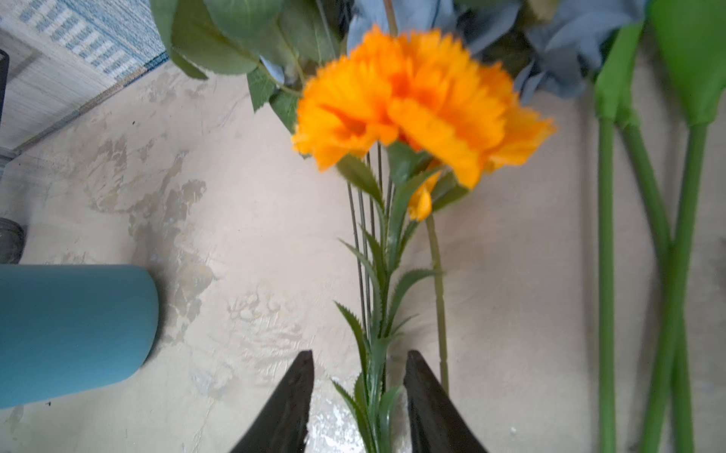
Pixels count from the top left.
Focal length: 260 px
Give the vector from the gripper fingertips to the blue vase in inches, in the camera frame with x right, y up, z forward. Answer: -8.0, -0.5, 3.6
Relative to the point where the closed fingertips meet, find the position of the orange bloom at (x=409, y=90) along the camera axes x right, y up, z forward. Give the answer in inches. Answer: 0.5, 3.1, -1.4
